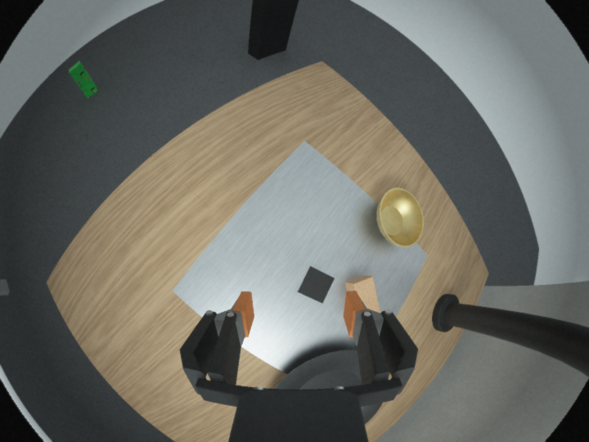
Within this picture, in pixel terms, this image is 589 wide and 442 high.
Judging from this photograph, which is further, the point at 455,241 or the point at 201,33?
the point at 201,33

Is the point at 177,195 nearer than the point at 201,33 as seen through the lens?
Yes

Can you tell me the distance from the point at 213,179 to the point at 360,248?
272 mm

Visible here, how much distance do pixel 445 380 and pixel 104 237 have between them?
86.1 cm

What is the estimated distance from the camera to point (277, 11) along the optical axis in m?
1.074

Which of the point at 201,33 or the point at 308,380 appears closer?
the point at 308,380

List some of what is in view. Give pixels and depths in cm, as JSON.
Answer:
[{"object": "box", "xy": [365, 290], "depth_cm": 29.9}, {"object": "tile", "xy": [316, 285], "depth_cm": 31.4}, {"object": "bowl", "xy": [400, 218], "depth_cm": 37.0}]

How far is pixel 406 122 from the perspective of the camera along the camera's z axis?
5.755 feet

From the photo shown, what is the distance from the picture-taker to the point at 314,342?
0.298m

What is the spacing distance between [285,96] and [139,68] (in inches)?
87.16

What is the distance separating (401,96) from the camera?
184.0 cm

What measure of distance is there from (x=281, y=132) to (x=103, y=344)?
1.718 ft

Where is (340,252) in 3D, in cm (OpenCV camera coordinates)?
(7.7, 5.2, 33.5)

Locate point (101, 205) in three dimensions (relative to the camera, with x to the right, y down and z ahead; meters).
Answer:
(-0.350, -0.027, 0.261)

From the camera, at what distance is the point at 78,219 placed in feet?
3.146

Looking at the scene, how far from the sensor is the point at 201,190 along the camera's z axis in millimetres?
308

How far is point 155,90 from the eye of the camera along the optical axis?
1.270 metres

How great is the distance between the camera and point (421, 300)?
35.5cm
